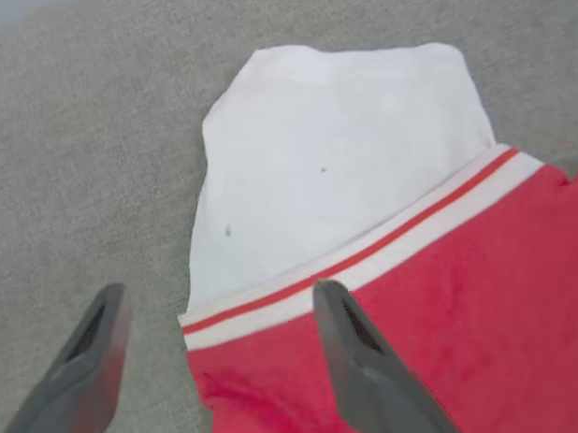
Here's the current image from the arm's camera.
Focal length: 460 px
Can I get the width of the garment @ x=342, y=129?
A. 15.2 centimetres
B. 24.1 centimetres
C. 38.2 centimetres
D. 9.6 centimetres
A

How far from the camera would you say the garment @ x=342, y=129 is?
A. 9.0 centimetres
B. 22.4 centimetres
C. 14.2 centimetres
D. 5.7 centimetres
B

